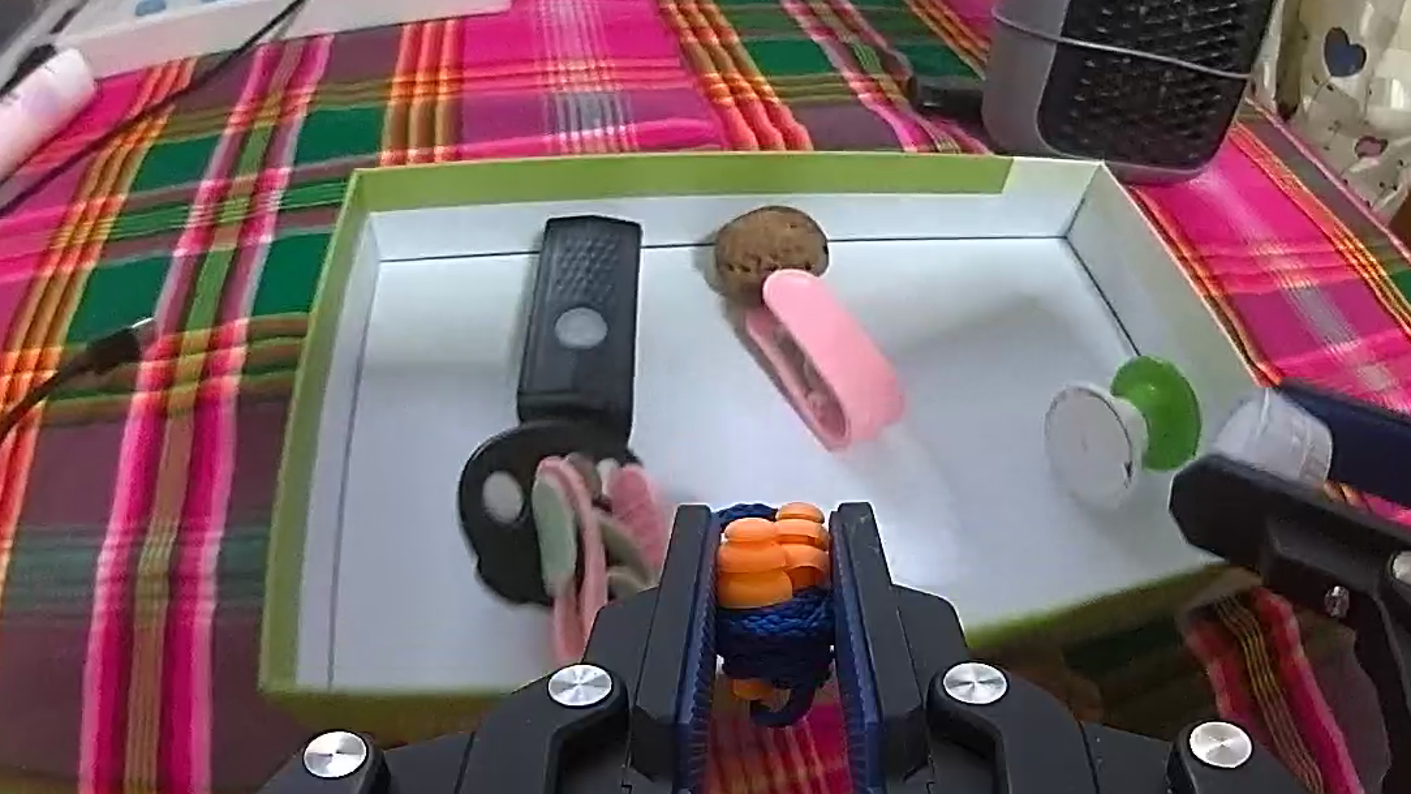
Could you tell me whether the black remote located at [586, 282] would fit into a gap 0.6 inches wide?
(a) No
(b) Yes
(a)
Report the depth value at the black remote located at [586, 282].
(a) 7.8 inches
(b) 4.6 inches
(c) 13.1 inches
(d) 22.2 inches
(a)
